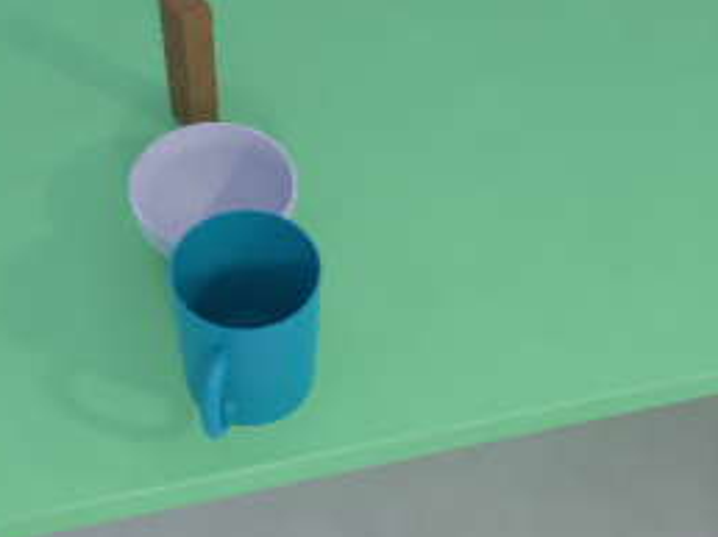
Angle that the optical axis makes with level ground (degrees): 53
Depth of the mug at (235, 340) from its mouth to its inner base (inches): 3.7
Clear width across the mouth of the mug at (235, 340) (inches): 3.1
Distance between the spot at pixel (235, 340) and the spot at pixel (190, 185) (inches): 7.6
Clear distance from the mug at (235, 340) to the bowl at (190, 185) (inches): 0.5
